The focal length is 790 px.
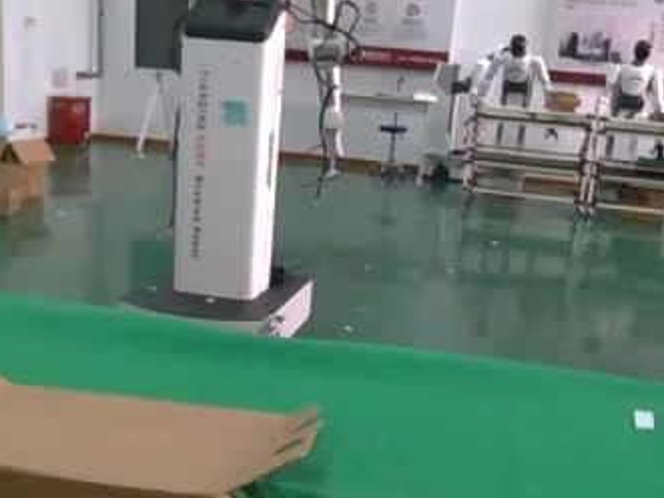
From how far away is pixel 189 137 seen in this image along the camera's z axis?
2580 mm

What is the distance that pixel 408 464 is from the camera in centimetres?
58.2

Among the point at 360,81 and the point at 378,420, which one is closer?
the point at 378,420

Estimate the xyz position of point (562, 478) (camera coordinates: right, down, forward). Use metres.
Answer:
(0.172, 0.171, 0.571)

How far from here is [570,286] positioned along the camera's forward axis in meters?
4.096

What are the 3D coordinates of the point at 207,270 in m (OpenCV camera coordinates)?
(-0.418, 0.074, 2.671)

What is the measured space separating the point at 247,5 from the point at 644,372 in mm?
1986

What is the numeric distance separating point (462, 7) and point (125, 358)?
6.211 m

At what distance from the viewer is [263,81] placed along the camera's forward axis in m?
2.520

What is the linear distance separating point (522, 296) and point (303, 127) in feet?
10.056

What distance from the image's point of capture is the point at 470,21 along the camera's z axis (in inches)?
256.01

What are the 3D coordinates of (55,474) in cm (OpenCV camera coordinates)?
(-15.8, 12.9, 44.4)

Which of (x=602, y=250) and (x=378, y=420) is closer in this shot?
(x=378, y=420)

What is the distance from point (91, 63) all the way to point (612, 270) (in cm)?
505.4

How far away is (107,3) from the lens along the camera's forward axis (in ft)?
23.361

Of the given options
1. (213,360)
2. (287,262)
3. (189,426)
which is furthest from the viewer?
(287,262)

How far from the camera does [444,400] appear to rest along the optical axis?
2.301 feet

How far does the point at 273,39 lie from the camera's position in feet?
8.241

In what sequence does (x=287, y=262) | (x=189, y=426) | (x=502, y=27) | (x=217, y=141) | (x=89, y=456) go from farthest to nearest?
(x=502, y=27) > (x=287, y=262) > (x=217, y=141) > (x=189, y=426) > (x=89, y=456)

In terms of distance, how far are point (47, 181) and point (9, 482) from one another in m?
5.722

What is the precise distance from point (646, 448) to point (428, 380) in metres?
0.208

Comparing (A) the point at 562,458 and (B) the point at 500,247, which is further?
(B) the point at 500,247

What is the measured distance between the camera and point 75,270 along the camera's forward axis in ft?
12.769
